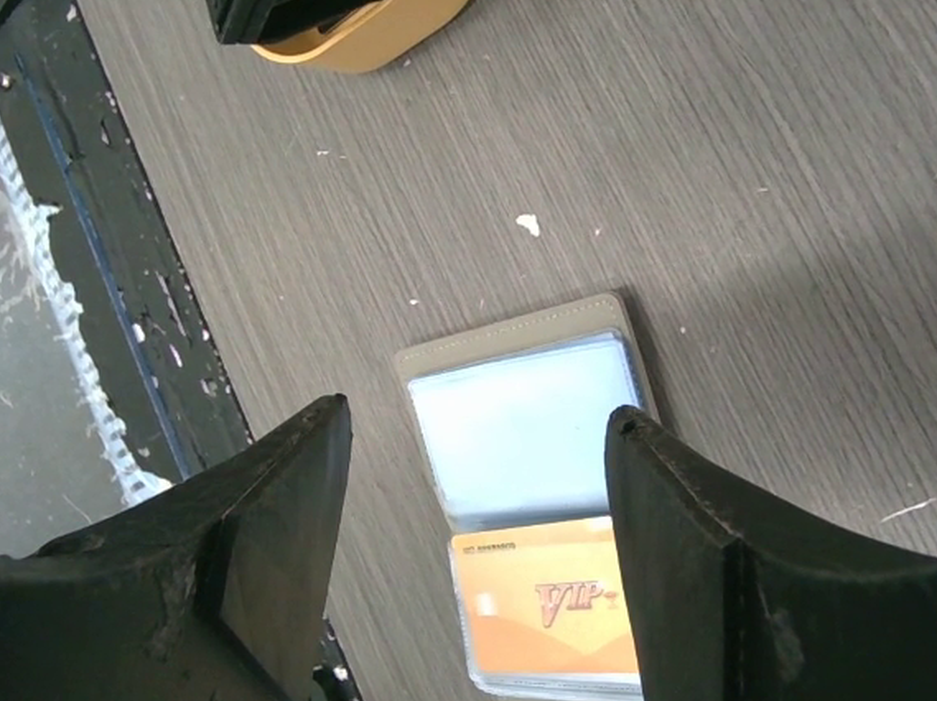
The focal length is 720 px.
- Q: how far are the fingertips from the orange-tan card? Roughly is fine.
- roughly 5 inches
